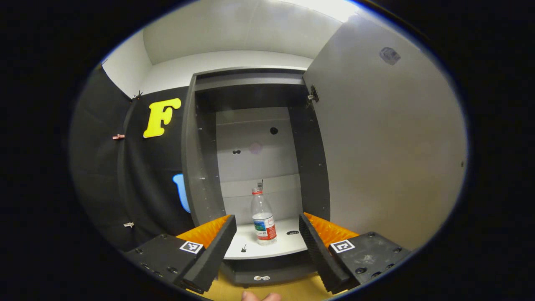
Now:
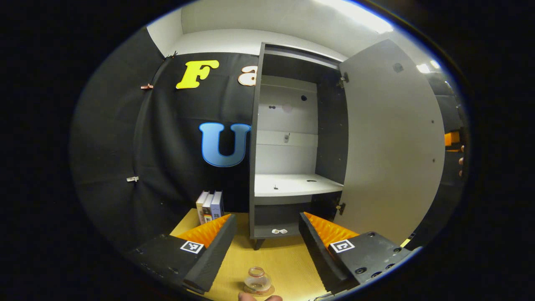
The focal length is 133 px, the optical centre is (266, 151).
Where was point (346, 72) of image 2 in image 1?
[313, 86]
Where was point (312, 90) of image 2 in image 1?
[284, 116]
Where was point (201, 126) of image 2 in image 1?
[174, 178]
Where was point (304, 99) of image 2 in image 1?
[275, 131]
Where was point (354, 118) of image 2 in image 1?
[335, 157]
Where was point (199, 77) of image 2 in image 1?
[163, 121]
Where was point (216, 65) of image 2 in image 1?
[178, 104]
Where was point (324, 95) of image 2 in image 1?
[297, 122]
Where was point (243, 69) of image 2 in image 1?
hidden
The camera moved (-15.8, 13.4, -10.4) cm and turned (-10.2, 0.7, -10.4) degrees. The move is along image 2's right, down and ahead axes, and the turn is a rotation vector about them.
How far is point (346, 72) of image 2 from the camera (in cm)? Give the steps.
Match in image 1: (313, 86)
Lens distortion: too large to triangulate
Depth ≈ 39.6 cm
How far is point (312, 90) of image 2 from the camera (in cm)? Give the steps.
Match in image 1: (284, 116)
Lens distortion: too large to triangulate
Depth ≈ 68.3 cm
